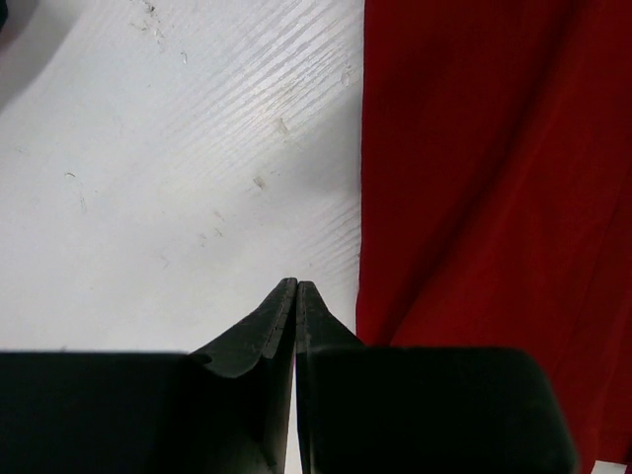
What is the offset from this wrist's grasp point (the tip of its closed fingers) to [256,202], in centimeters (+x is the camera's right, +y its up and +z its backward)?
(-2.2, 3.7, -4.4)

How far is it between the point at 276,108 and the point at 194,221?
7.5cm

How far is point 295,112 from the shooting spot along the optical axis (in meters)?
0.17

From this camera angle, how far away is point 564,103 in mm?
147

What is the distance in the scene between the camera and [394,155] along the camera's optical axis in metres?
0.17

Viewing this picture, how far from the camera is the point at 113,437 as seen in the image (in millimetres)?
30

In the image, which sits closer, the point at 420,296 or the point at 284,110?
the point at 284,110

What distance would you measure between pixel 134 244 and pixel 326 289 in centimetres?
11.0

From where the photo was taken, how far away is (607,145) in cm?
15.3

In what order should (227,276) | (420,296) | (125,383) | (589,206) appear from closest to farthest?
(125,383), (589,206), (420,296), (227,276)

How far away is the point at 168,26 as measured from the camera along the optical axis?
16.1 centimetres

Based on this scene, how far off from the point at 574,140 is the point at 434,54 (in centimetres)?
6.7

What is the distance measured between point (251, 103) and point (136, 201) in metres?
0.08

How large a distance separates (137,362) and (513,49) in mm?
164

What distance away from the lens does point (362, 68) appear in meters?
0.16

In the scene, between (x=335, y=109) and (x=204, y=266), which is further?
(x=204, y=266)

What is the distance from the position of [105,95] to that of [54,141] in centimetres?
4.1

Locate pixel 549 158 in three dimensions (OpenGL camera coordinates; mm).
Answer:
(98, 35, -158)

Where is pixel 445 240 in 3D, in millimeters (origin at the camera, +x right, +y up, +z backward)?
(64, 1, -183)

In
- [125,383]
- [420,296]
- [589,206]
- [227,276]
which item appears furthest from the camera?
[227,276]

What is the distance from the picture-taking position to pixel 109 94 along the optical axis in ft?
0.58

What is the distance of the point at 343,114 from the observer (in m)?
0.17

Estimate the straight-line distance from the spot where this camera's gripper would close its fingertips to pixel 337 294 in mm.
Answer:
66

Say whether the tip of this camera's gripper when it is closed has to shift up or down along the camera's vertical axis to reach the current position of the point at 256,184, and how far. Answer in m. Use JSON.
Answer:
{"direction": "up", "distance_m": 0.046}

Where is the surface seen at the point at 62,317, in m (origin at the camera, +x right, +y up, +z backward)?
(-0.165, -0.049, -0.252)

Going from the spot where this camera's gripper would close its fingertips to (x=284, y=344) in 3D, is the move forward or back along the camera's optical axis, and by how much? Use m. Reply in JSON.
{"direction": "back", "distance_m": 0.062}

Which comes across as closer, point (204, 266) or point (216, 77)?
point (216, 77)
